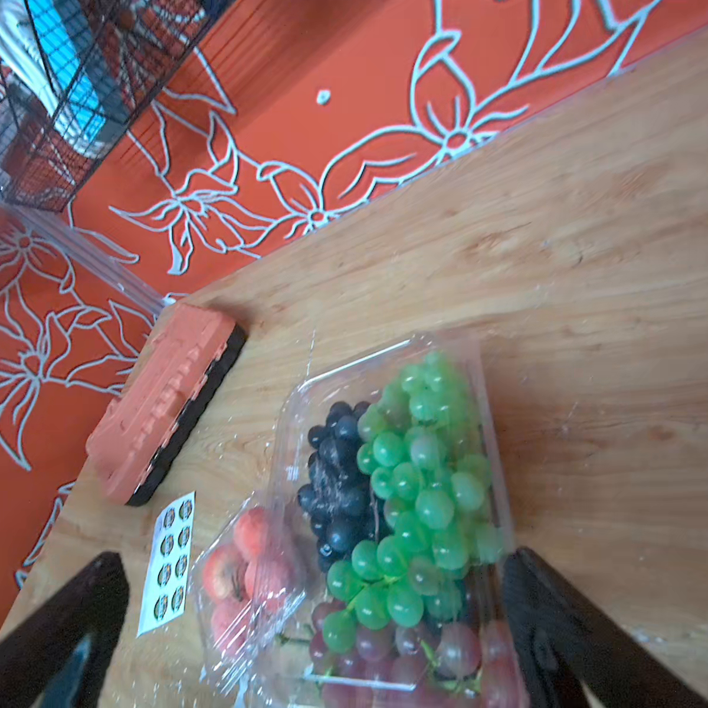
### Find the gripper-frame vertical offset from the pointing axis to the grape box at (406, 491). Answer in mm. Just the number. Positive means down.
74

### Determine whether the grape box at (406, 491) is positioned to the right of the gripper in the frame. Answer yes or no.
yes

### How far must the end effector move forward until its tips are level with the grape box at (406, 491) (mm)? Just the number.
97

